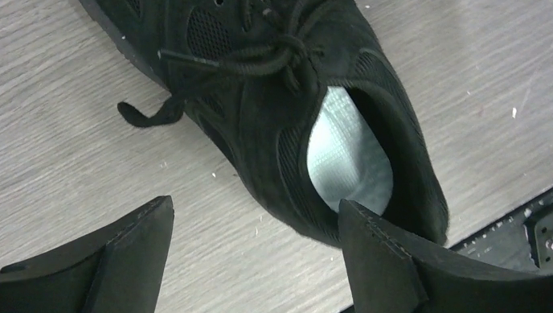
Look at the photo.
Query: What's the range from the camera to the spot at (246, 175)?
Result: Somewhere near 6.5 in.
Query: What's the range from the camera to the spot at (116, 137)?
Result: Somewhere near 8.1 in.
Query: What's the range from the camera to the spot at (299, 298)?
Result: Somewhere near 11.5 in.
